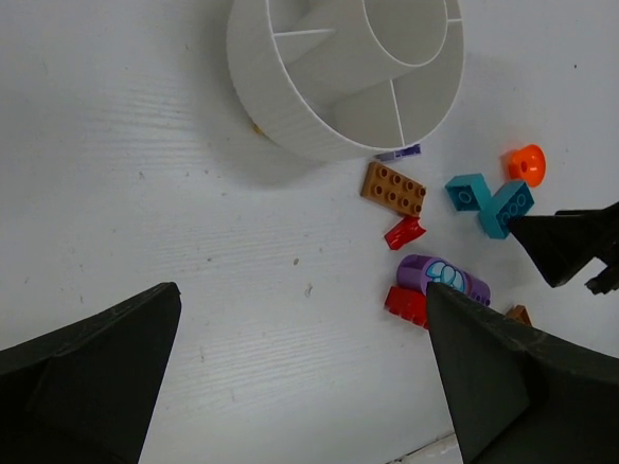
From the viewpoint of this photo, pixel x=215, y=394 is 30.6 cm away.
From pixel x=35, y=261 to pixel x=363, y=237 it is 24.3 cm.
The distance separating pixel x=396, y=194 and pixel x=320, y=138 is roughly 14.1 cm.
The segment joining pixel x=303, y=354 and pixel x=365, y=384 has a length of 7.5 cm.
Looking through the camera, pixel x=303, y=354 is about 34.2 cm away.
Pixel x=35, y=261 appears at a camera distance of 24.9 cm.
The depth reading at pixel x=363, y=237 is 36.7 cm.
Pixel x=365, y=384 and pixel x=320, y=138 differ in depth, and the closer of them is pixel x=320, y=138.
